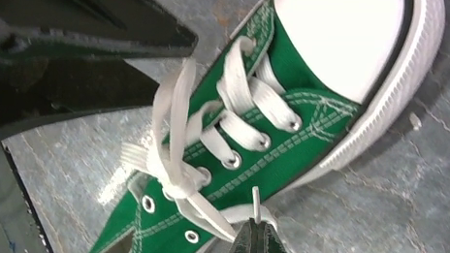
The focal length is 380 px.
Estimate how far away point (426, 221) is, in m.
0.186
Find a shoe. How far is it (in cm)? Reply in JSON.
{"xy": [327, 60], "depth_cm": 16.0}
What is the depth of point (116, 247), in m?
0.235
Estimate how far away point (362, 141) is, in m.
0.177
